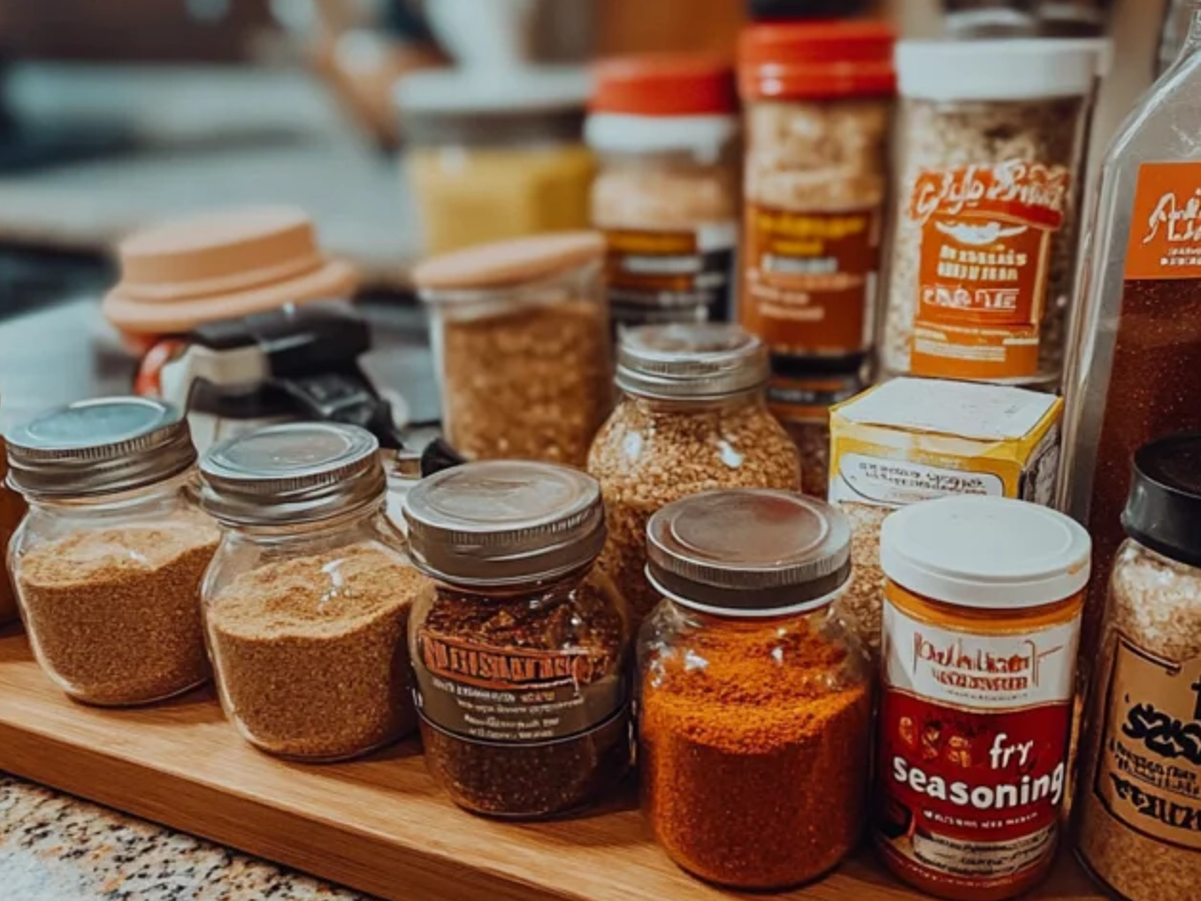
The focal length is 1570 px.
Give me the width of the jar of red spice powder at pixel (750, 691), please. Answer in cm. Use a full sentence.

The estimated width of the jar of red spice powder at pixel (750, 691) is 5.3 cm.

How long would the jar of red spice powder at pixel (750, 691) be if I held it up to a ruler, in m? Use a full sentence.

End to end, the jar of red spice powder at pixel (750, 691) spans about 0.093 m.

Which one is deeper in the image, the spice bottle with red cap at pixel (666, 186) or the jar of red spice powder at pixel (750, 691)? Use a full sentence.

From the camera's viewpoint, the farther of the jar of red spice powder at pixel (750, 691) and the spice bottle with red cap at pixel (666, 186) is the spice bottle with red cap.

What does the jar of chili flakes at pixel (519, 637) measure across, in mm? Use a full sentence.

The true width of the jar of chili flakes at pixel (519, 637) is 53 mm.

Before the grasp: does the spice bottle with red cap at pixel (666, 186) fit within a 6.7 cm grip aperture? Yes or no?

yes

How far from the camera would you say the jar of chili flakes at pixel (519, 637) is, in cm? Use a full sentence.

Seen from the camera, the jar of chili flakes at pixel (519, 637) lies at a depth of 38.3 cm.

